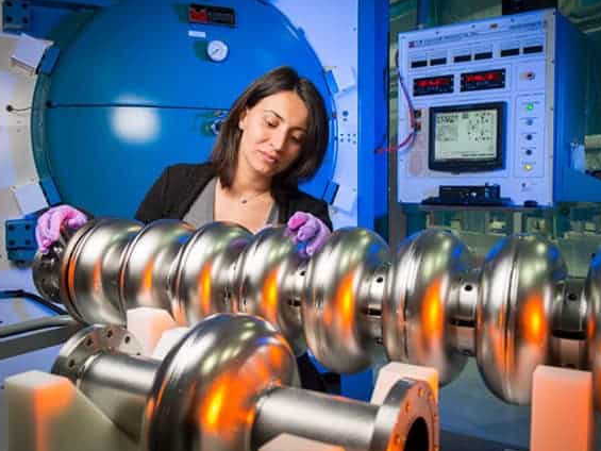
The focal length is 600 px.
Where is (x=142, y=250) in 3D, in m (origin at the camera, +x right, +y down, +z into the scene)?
(-0.20, 0.03, 0.76)

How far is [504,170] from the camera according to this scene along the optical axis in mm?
2634

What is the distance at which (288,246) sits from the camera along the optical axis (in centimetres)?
70

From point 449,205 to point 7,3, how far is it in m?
1.92

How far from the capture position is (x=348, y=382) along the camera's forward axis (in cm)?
224

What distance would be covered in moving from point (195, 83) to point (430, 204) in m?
1.33

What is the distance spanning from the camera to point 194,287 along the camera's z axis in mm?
708

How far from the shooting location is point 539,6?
2663 mm

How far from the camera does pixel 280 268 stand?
677 millimetres

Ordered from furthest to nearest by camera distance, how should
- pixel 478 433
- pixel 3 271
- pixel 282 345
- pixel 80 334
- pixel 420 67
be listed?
1. pixel 420 67
2. pixel 478 433
3. pixel 3 271
4. pixel 80 334
5. pixel 282 345

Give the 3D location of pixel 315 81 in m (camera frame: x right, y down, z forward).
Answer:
(0.06, -0.53, 2.21)

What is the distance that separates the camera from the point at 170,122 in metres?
1.94

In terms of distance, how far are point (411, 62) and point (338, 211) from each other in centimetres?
102

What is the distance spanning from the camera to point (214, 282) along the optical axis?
0.70 meters

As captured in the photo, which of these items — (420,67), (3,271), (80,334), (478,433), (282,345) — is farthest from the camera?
(420,67)

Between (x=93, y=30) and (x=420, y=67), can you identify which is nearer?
(x=93, y=30)

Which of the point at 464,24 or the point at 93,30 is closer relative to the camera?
the point at 93,30

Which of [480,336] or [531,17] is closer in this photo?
[480,336]

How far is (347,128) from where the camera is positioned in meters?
2.29

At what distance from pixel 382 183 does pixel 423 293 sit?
1.89 m

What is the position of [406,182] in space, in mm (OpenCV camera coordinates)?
(521, -211, 2919)

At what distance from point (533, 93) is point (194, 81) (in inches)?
57.5

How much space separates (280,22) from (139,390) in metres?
1.84
